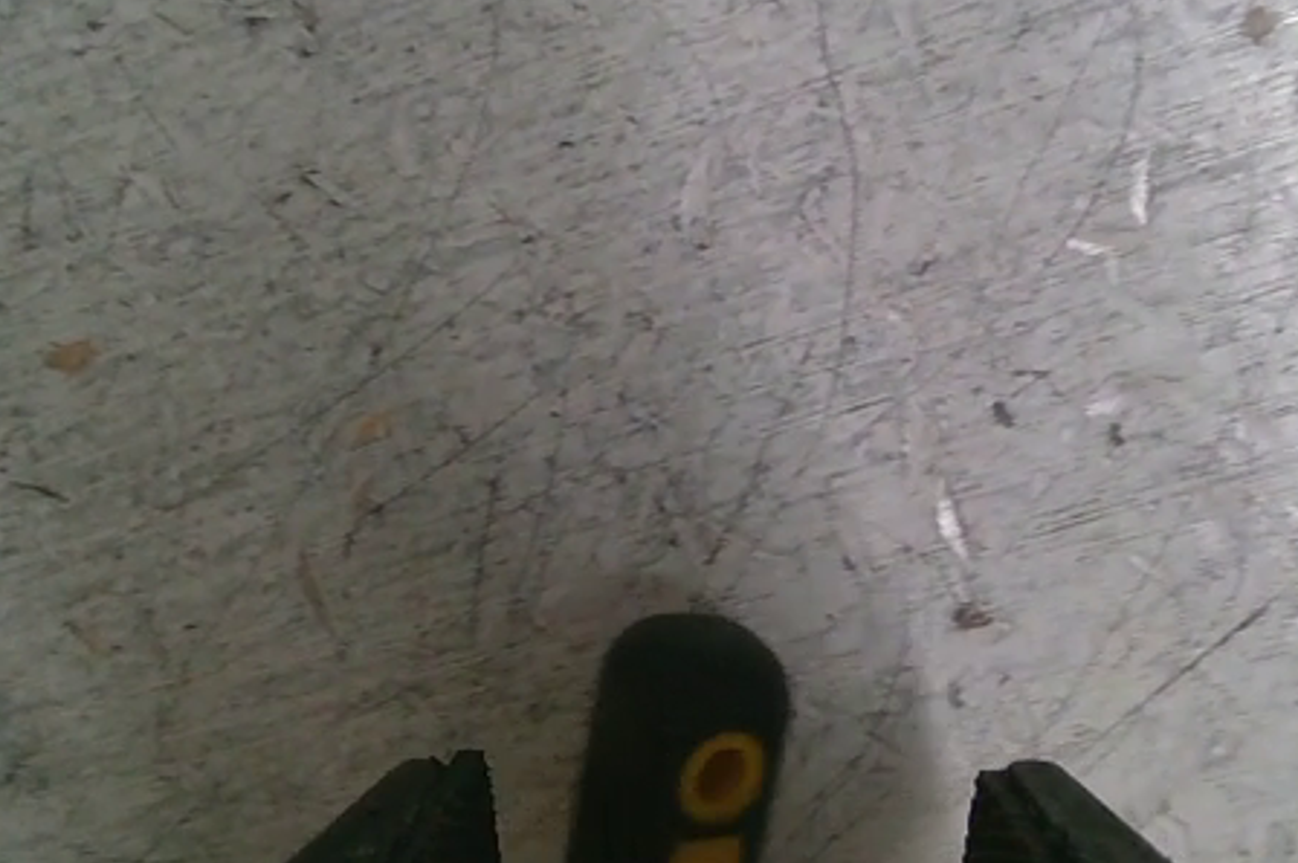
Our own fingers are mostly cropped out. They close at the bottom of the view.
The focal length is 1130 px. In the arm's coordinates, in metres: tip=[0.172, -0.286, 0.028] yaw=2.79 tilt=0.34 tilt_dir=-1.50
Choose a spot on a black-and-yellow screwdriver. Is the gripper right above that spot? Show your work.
Black-and-yellow screwdriver: at (688, 737)
Going straight down, the gripper lands at: (757, 779)
Error right in the image ≈ -0.006 m
Error up in the image ≈ 0.004 m
Image right, in the arm's axes = (cos(yaw), sin(yaw)) = (cos(2.79), sin(2.79)) = (-0.939, 0.344)
Image up, in the arm's axes = (-sin(yaw), cos(yaw)) = (-0.344, -0.939)
Move = error right × image right + error up × image up = -0.006 × (-0.939, 0.344) + 0.004 × (-0.344, -0.939) = (0.004, -0.006) m
Goal = tip + move = (0.172, -0.286) + (0.004, -0.006) = (0.176, -0.292) m
Distance to move = √(0.004² + (-0.006)²) = 0.007 m
Lined up (within 0.02 m)? 0.007 < 0.02, so yes
